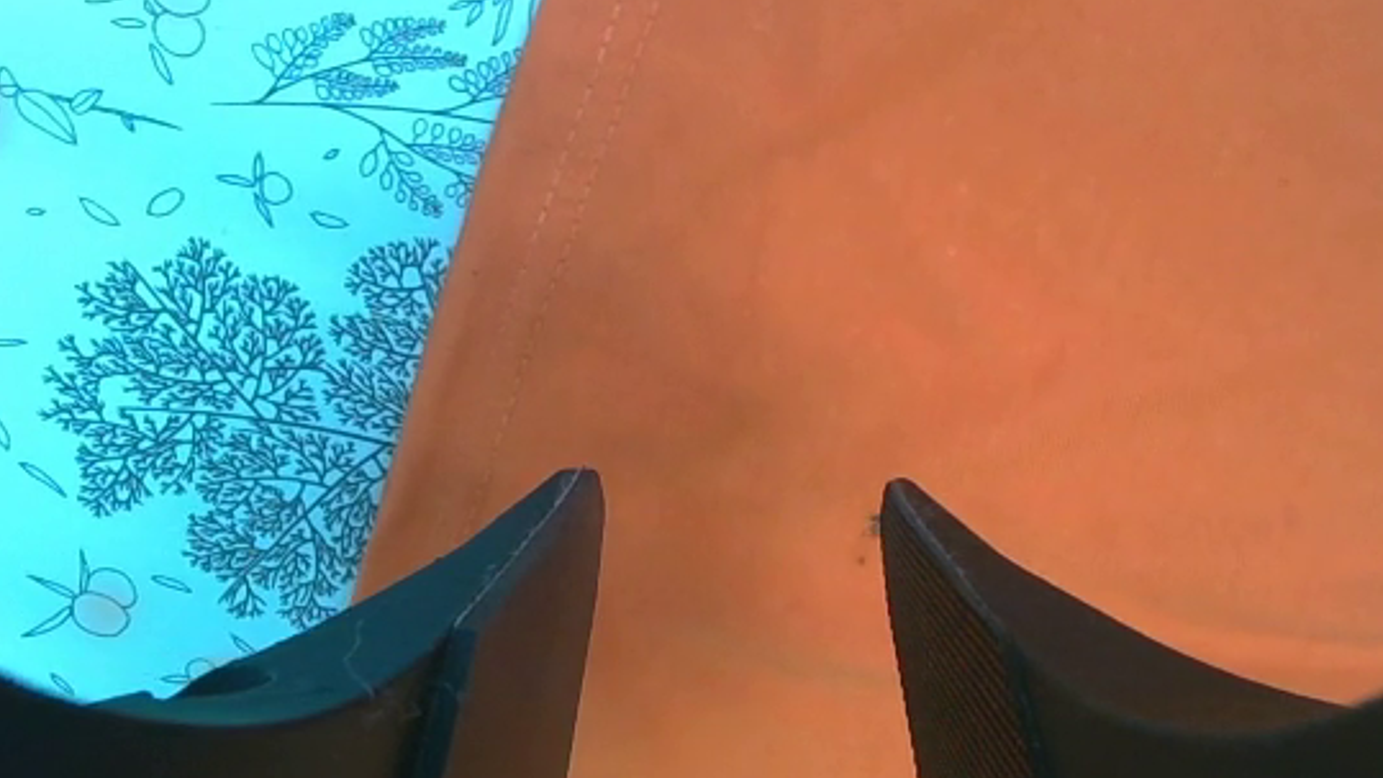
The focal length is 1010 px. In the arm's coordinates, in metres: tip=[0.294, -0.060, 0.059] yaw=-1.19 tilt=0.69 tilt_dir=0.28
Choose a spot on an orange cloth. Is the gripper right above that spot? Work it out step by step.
Orange cloth: at (1060, 139)
Where the gripper would land: (716, 426)
Gap right in the image ≈ 0.063 m
Gap up in the image ≈ 0.055 m
Image right, in the arm's axes = (cos(yaw), sin(yaw)) = (cos(-1.19), sin(-1.19)) = (0.372, -0.928)
Image up, in the arm's axes = (-sin(yaw), cos(yaw)) = (0.928, 0.372)
Move = gap right × image right + gap up × image up = 0.063 × (0.372, -0.928) + 0.055 × (0.928, 0.372) = (0.074, -0.038) m
Goal = tip + move = (0.294, -0.060) + (0.074, -0.038) = (0.368, -0.098) m
Distance to move = √(0.074² + (-0.038)²) = 0.083 m
Lined up (within 0.02 m)? 0.083 ≥ 0.02, so no
